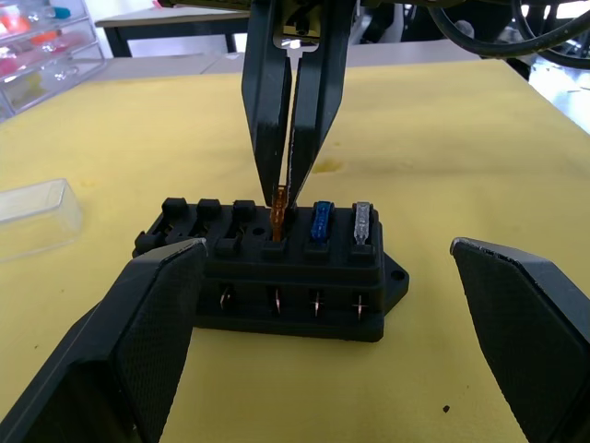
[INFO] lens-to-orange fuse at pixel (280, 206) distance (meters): 0.133
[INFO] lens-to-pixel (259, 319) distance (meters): 0.127
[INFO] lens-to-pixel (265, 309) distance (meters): 0.130
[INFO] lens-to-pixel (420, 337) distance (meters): 0.125
